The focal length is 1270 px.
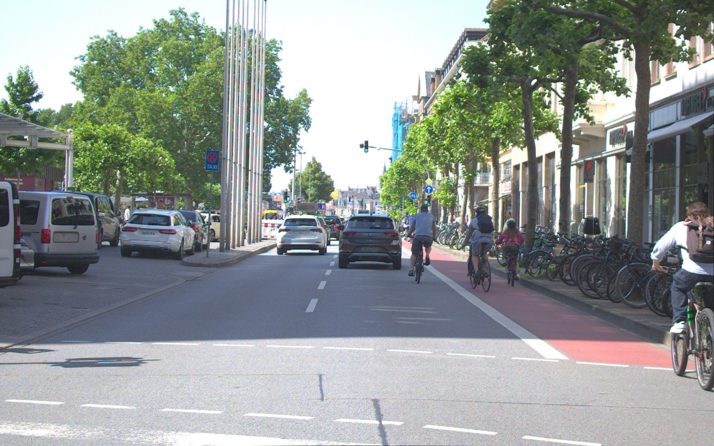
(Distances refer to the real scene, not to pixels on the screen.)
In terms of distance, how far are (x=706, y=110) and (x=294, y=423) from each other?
95.5 feet

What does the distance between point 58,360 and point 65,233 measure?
1421 cm

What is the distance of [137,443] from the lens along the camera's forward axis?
837 centimetres

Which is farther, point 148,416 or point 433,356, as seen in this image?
point 433,356

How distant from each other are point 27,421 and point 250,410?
64.2 inches

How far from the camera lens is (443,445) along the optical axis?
8257 mm

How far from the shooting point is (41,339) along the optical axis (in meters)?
15.7

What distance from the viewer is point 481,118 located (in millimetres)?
45029

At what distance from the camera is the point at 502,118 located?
4478 cm

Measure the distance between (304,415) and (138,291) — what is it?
14856 mm

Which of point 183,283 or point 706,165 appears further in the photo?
point 706,165

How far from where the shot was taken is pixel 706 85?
37058 mm

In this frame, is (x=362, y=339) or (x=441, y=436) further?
(x=362, y=339)

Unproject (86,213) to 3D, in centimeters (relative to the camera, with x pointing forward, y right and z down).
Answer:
(2795, -589, -11)

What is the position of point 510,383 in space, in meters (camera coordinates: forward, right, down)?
(11.62, 1.42, 1.49)

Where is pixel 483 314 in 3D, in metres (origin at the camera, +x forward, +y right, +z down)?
(19.95, 2.02, 1.49)

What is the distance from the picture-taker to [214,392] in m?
10.8

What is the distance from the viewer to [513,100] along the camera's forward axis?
4101cm

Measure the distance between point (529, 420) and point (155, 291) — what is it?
1558cm

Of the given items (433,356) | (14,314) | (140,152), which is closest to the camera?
(433,356)

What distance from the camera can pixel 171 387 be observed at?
11190 mm

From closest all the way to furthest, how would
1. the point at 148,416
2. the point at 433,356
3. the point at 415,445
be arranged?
the point at 415,445 < the point at 148,416 < the point at 433,356

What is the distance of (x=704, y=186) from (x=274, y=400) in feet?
110
